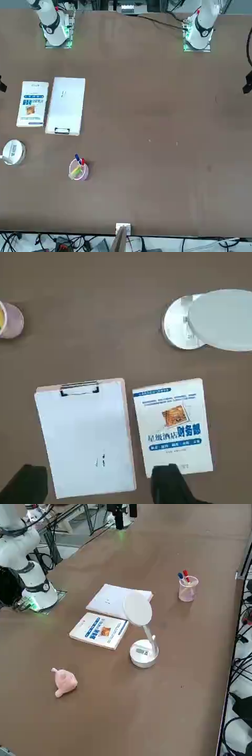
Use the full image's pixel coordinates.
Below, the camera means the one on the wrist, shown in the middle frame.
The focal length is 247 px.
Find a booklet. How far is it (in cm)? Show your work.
Location: (173, 427)
Edges: (139, 434), (207, 424)
Size in pixels = √((207 - 139)² + (434 - 424)²) = 69 px
True size ≈ 16.9 cm
Distance from the camera = focal length × true size / size in pixels = 247 × 16.9 / 69 = 60.5 cm
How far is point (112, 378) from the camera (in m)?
0.61
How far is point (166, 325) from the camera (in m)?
0.55
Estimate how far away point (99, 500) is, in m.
0.67
